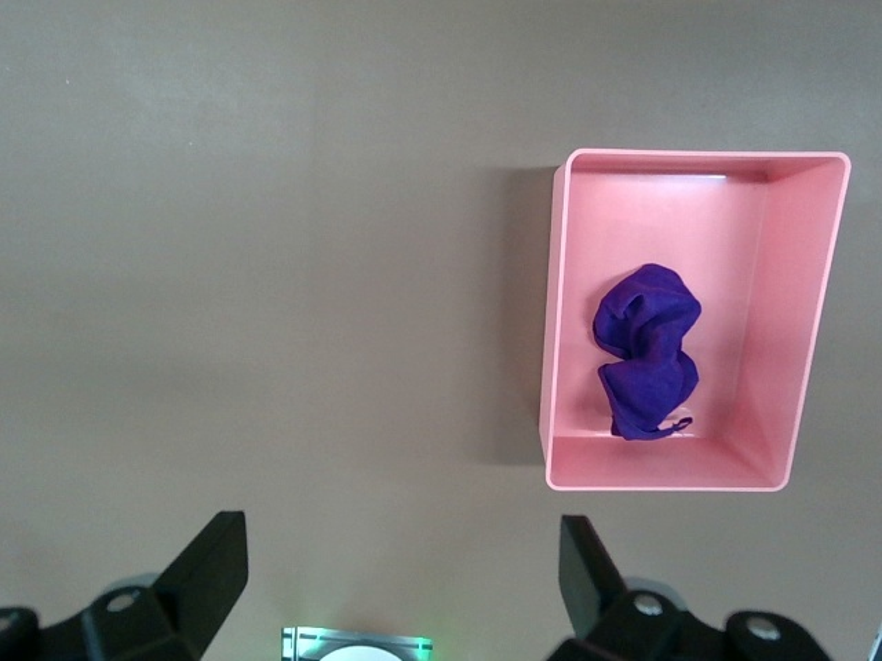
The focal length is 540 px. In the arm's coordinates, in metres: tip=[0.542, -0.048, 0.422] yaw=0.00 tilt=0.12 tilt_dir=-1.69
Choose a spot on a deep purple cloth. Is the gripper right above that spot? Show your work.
Deep purple cloth: pixel (644, 317)
Where the gripper would land: (436, 297)
Offset right in the image ≈ 0.211 m
Offset up in the image ≈ -0.014 m
Image right, in the arm's axes = (cos(yaw), sin(yaw)) = (cos(0.00), sin(0.00)) = (1.000, 0.000)
Image up, in the arm's axes = (-sin(yaw), cos(yaw)) = (0.000, 1.000)
Move = offset right × image right + offset up × image up = 0.211 × (1.000, 0.000) + (-0.014) × (0.000, 1.000) = (0.211, -0.014) m
New position = tip + move = (0.542, -0.048) + (0.211, -0.014) = (0.753, -0.062) m
Distance to move = √(0.211² + (-0.014)²) = 0.211 m
Lined up (within 0.02 m)? 0.211 ≥ 0.02, so no
